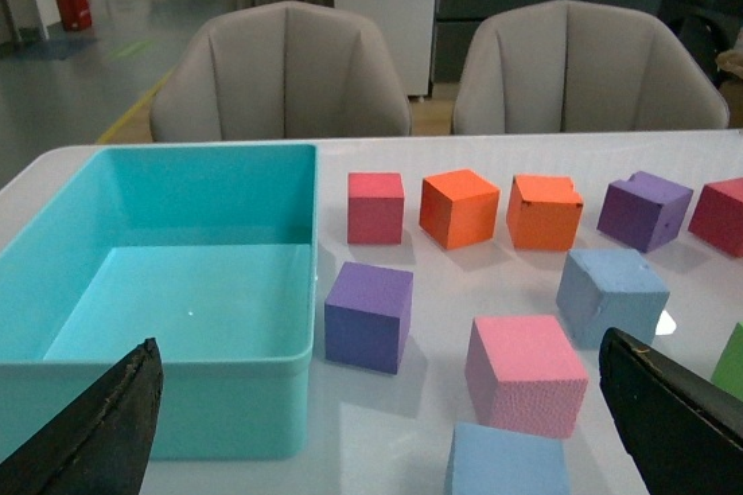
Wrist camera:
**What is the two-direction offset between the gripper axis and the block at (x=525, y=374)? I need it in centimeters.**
It's 12 cm right and 18 cm down in the gripper's frame.

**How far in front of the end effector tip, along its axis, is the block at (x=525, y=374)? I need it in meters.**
0.17 m ahead.

